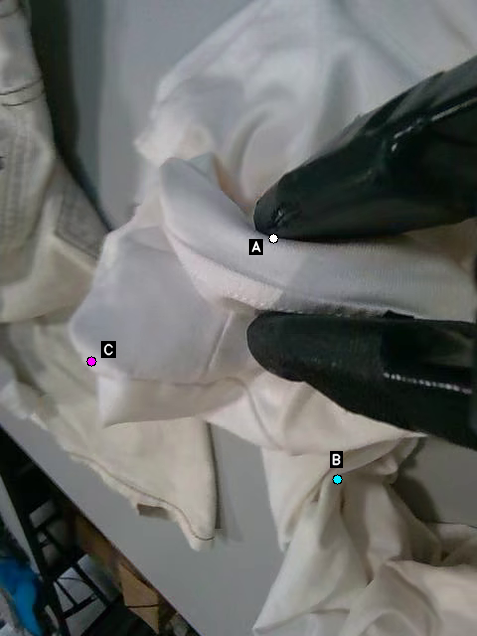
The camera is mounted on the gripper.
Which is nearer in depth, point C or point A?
point A

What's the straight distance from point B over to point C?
about 10.2 cm

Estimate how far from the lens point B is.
about 15.0 cm

